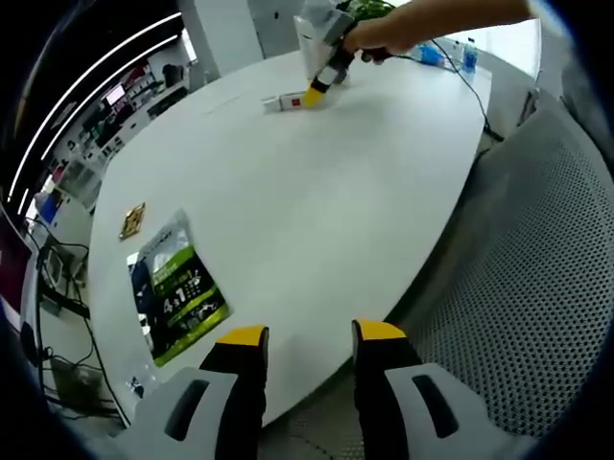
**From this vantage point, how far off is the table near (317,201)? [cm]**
20.0

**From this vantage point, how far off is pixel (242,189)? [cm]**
22.8

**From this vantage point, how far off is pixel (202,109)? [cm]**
47.3

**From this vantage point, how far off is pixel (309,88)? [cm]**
26.7

